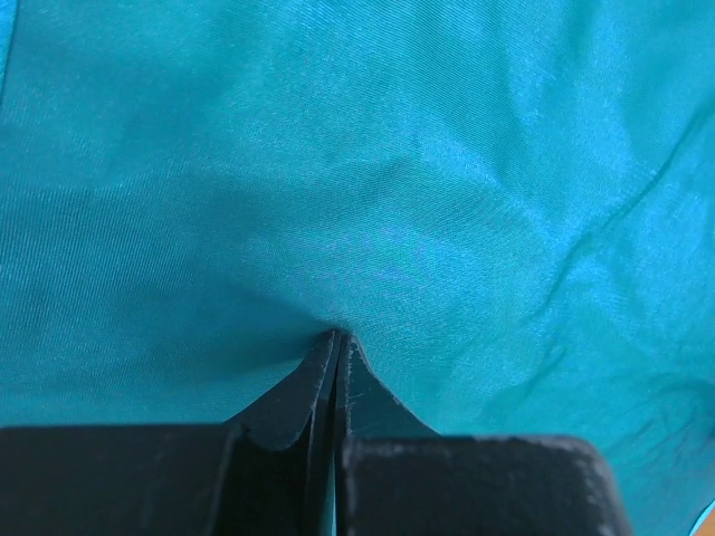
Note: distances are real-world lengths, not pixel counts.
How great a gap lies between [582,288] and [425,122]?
10.3cm

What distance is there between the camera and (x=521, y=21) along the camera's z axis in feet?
0.41

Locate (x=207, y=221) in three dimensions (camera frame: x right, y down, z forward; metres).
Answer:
(-0.043, -0.014, 0.118)

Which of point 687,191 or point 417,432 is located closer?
point 417,432

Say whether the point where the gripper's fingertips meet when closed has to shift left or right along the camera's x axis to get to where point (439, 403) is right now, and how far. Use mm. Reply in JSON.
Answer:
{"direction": "right", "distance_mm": 39}

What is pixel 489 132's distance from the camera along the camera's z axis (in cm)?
13.8

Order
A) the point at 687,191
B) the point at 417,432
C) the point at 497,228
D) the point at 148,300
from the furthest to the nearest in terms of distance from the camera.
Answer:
1. the point at 687,191
2. the point at 497,228
3. the point at 148,300
4. the point at 417,432

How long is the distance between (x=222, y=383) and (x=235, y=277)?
3.8cm

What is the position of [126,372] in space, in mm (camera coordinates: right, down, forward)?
(-71, 30, 128)

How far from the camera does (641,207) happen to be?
0.564 feet

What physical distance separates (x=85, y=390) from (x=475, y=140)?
13.9 cm

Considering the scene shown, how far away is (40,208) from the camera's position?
0.337 ft

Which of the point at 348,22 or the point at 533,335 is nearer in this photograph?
the point at 348,22

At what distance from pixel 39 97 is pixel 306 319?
89mm

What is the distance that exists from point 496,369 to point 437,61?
12.2 cm

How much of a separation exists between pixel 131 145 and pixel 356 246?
0.220 feet

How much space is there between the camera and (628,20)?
0.452 ft

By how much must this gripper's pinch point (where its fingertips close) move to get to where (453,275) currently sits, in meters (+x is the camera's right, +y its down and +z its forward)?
(0.039, -0.023, 0.005)

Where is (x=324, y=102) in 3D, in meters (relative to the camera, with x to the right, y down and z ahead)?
(-0.011, -0.045, 0.116)

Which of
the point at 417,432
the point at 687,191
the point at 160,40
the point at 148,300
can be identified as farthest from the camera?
the point at 687,191

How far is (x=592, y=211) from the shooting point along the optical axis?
16.4cm

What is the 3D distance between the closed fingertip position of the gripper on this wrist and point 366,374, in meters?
0.04

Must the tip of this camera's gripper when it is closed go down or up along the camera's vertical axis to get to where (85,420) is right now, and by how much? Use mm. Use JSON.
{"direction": "down", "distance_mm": 20}

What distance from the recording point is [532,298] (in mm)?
171

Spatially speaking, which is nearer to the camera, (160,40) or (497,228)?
(160,40)

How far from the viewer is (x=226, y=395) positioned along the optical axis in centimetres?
14.3

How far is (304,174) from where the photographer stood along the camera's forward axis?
0.394ft
